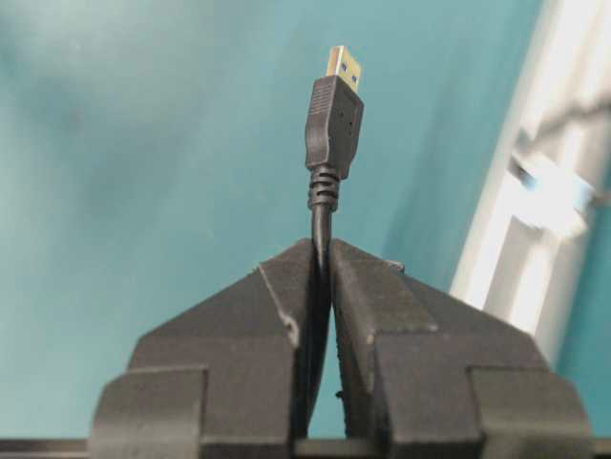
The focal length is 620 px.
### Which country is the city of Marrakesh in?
Marrakesh is in Morocco.

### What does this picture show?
It shows a gripper with dark jaws holding a black cable that ends in a USB-style connector, against a blurred teal background.

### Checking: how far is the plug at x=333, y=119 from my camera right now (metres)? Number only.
0.15

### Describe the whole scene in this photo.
A dark gripper holds a black cable upright, with its USB-style connector pointing toward the top of the picture. Behind it is a blurry teal surface. A pale, out-of-focus strip with a bright white patch runs along the right side.

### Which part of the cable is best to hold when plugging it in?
The black plastic connector housing.

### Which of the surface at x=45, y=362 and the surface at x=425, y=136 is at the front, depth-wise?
surface at x=45, y=362

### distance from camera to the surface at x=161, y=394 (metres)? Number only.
0.08

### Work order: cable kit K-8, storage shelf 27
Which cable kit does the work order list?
K-8

